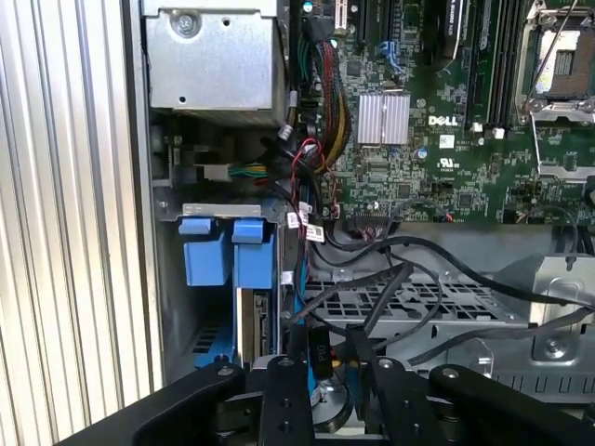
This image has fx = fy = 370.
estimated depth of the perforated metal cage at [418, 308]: 30 centimetres
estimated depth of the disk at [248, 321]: 22 centimetres
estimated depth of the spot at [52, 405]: 40 centimetres
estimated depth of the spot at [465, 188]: 34 centimetres
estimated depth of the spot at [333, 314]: 29 centimetres
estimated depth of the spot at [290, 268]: 28 centimetres
